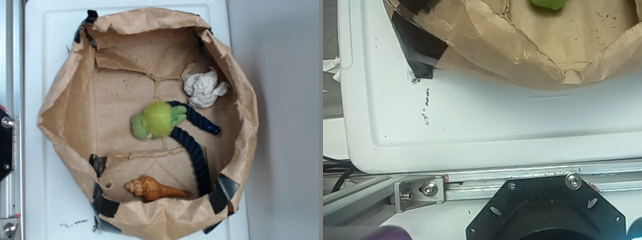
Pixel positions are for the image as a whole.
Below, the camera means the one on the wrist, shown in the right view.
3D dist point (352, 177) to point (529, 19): 26 cm
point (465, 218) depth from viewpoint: 30 cm
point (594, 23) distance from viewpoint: 28 cm
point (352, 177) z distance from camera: 33 cm
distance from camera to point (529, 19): 29 cm
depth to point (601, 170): 28 cm
